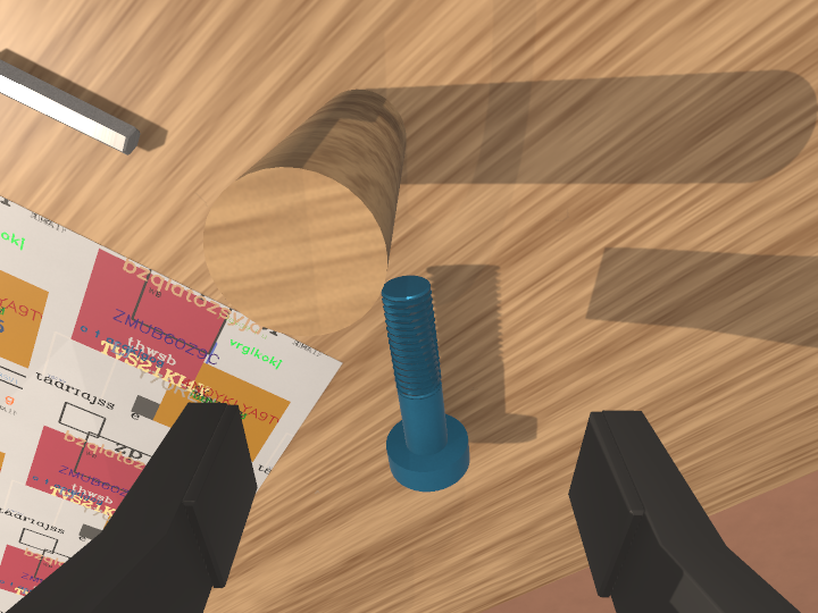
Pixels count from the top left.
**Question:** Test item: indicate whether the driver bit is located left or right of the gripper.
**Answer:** left

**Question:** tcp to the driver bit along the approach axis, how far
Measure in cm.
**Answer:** 7.4

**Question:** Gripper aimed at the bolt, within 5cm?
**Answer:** Yep.

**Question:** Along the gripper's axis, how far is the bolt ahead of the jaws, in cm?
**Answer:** 5.5

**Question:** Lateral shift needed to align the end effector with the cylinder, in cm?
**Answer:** left by 1.4

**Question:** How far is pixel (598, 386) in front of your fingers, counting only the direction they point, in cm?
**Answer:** 7.7

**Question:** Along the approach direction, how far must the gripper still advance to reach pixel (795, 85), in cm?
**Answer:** 8.1

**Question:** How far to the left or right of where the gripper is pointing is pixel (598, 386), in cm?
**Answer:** right by 6.9

